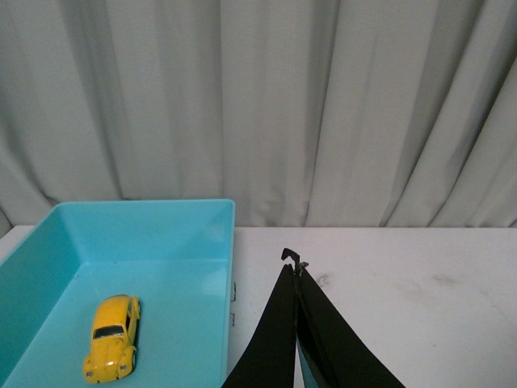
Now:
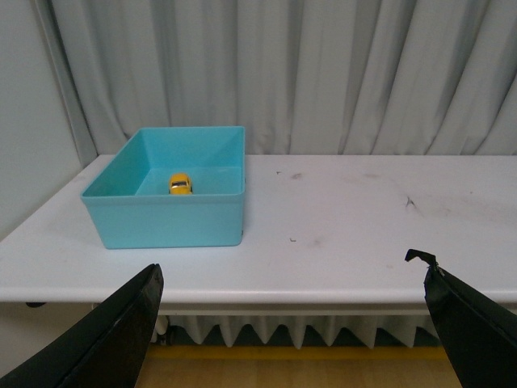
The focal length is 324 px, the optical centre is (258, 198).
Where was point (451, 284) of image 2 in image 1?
on the gripper
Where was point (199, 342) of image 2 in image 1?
hidden
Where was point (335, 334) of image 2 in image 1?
hidden
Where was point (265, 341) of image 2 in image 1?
hidden
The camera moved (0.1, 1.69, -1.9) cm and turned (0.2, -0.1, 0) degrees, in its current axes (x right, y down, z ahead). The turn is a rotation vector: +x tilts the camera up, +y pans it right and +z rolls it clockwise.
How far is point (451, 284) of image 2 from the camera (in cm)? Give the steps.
Same point in image 1: it moves with the camera, so can't triangulate
Depth by eye ≈ 8.8 cm
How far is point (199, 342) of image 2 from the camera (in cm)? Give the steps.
Same point in image 1: hidden, so can't triangulate
Depth by eye ≈ 92.9 cm
